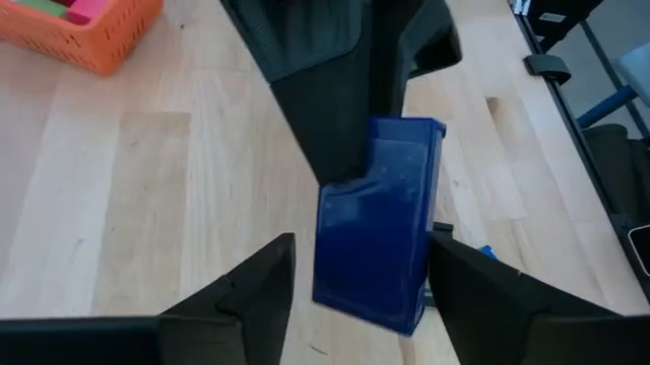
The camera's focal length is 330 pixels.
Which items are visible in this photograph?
The photograph shows black gripper parts, a dark blue box-shaped object, a wooden tabletop, and part of an orange basket with colourful items inside.
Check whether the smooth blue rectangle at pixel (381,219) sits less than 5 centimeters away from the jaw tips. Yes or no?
yes
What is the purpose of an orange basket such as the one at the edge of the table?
Such a basket is normally used for holding and organising small items.
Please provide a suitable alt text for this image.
A close view of a glossy blue block-like object among black robotic grippers above a light wooden table.
